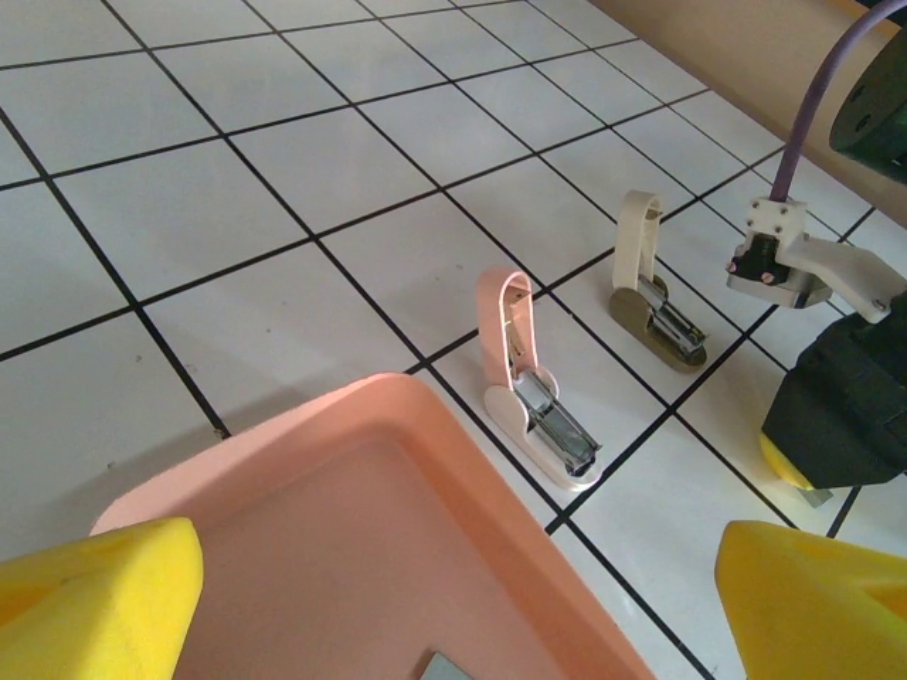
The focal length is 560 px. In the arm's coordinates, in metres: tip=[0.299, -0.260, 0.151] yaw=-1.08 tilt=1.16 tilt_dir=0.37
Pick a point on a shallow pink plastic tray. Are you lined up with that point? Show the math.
Shallow pink plastic tray: at (369, 397)
Where the gripper would land if it went straight down: (352, 675)
Offset right in the picture ≈ -0.008 m, after correcting for the viewing angle (in raw pixels, the point is right of the landing spot)
Offset up in the picture ≈ 0.095 m
Picture right, in the arm's axes = (cos(yaw), sin(yaw)) = (cos(-1.08), sin(-1.08)) = (0.471, -0.882)
Picture up, in the arm's axes = (-sin(yaw), cos(yaw)) = (0.882, 0.471)
Move = offset right × picture right + offset up × picture up = -0.008 × (0.471, -0.882) + 0.095 × (0.882, 0.471) = (0.080, 0.052) m
Target = tip + move = (0.299, -0.260) + (0.080, 0.052) = (0.379, -0.208) m
Distance to move = √(0.080² + 0.052²) = 0.095 m
Lined up (within 0.02 m)? 0.095 ≥ 0.02, so no
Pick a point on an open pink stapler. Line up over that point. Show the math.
Open pink stapler: at (546, 411)
Where the gripper would land if it went straight down: (352, 675)
Offset right in the picture ≈ 0.077 m
Offset up in the picture ≈ 0.111 m
Picture right, in the arm's axes = (cos(yaw), sin(yaw)) = (cos(-1.08), sin(-1.08)) = (0.471, -0.882)
Picture up, in the arm's axes = (-sin(yaw), cos(yaw)) = (0.882, 0.471)
Move = offset right × picture right + offset up × picture up = 0.077 × (0.471, -0.882) + 0.111 × (0.882, 0.471) = (0.134, -0.016) m
Target = tip + move = (0.299, -0.260) + (0.134, -0.016) = (0.433, -0.276) m
Distance to move = √(0.134² + (-0.016)²) = 0.135 m
Already lined up (within 0.02 m)? 0.135 ≥ 0.02, so no
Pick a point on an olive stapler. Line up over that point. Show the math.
Olive stapler: at (659, 305)
Where the gripper would land if it went straight down: (352, 675)
Offset right in the picture ≈ 0.154 m
Offset up in the picture ≈ 0.191 m
Picture right, in the arm's axes = (cos(yaw), sin(yaw)) = (cos(-1.08), sin(-1.08)) = (0.471, -0.882)
Picture up, in the arm's axes = (-sin(yaw), cos(yaw)) = (0.882, 0.471)
Move = offset right × picture right + offset up × picture up = 0.154 × (0.471, -0.882) + 0.191 × (0.882, 0.471) = (0.241, -0.046) m
Target = tip + move = (0.299, -0.260) + (0.241, -0.046) = (0.540, -0.306) m
Distance to move = √(0.241² + (-0.046)²) = 0.245 m
Already lined up (within 0.02 m)? 0.245 ≥ 0.02, so no
